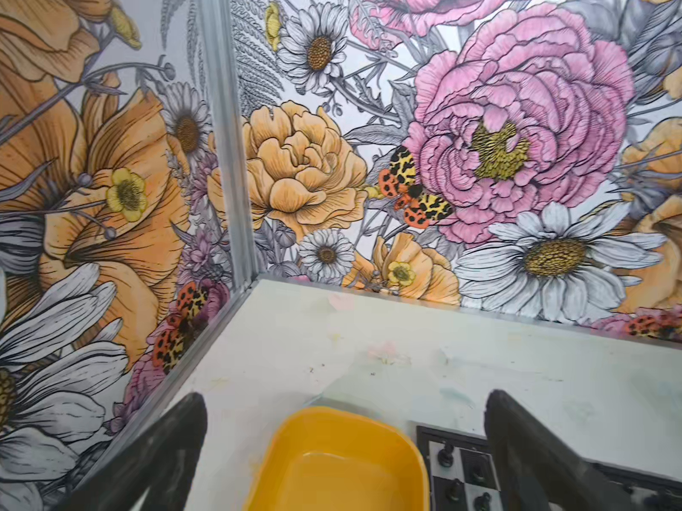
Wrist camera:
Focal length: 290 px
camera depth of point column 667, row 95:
40 cm
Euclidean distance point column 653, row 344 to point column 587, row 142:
40 cm
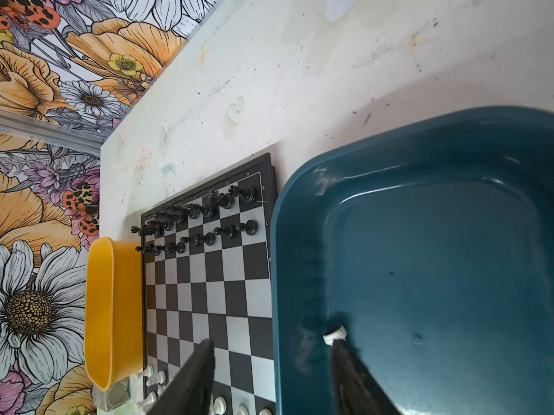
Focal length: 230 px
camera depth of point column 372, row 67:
21 cm
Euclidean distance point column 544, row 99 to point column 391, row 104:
9 cm
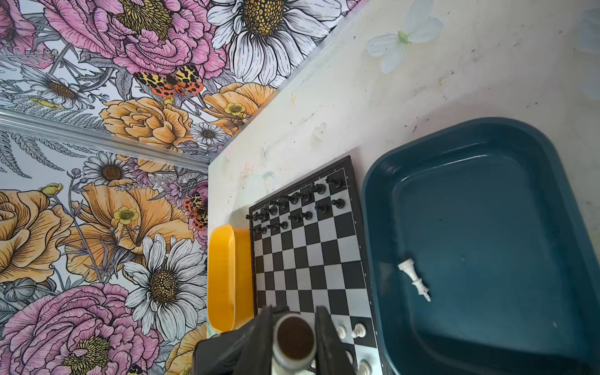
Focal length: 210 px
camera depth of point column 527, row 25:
23 cm
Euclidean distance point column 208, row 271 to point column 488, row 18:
71 cm
